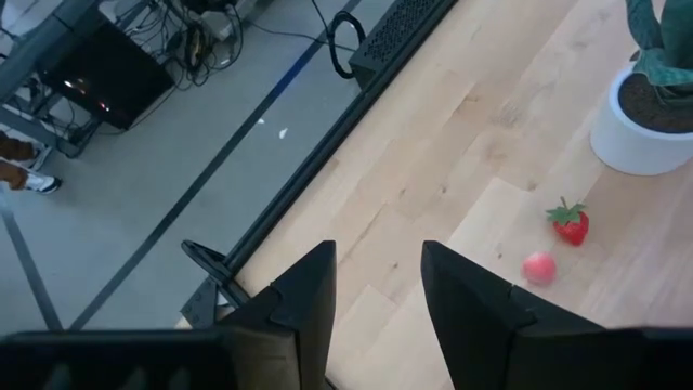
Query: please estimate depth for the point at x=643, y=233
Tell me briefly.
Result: Roughly 0.352 m.
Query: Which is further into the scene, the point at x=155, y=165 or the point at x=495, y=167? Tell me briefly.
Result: The point at x=155, y=165 is more distant.
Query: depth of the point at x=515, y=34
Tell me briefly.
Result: Depth: 0.495 m.
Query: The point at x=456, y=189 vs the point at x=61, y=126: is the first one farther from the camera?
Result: no
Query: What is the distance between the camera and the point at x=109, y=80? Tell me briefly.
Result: It's 1.963 m away.
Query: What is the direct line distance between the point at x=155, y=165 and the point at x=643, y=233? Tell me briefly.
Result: Somewhere around 2.132 m.
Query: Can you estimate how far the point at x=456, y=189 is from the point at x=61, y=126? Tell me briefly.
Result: Roughly 2.709 m in a straight line.
